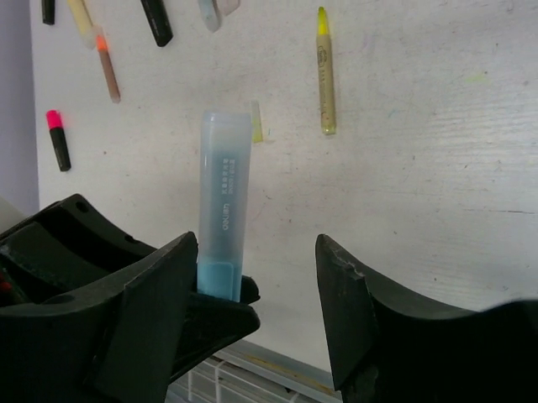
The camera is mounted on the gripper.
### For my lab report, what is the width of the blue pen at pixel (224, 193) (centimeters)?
2.3

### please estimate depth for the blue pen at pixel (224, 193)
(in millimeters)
159

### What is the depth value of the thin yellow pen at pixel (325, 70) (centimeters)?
27.0

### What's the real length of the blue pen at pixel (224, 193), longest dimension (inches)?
3.7

